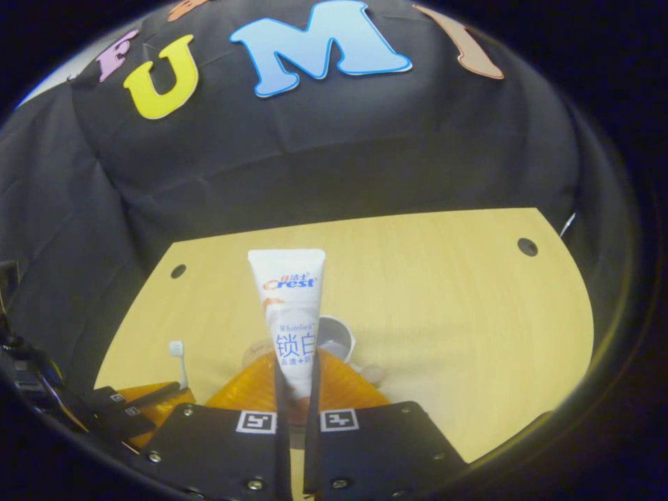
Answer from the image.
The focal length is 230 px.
**Question:** Which sits closer to the camera, the spot at (319, 371) or the table at pixel (442, 293), in this frame?
**Answer:** The spot at (319, 371)

**Question:** Distance of the spot at (452, 187) from the lens? Roughly is fine.
**Answer:** About 49 cm

**Question:** How far from the camera would you say the white toothpaste tube at pixel (288, 306) is? Roughly is fine.
**Answer:** About 9 cm

**Question:** Between the spot at (174, 179) and the spot at (330, 252), what's closest to the camera?
**Answer:** The spot at (330, 252)

**Question:** State how much farther from the camera the spot at (158, 228) is than the spot at (313, 106). Roughly is fine.
**Answer:** About 26 cm

**Question:** depth of the spot at (327, 415)
Roughly is fine.
**Answer:** About 6 cm

**Question:** Tell me the distance between the table at pixel (442, 293) and the white toothpaste tube at pixel (288, 306). Roughly is fine.
**Answer:** About 34 cm

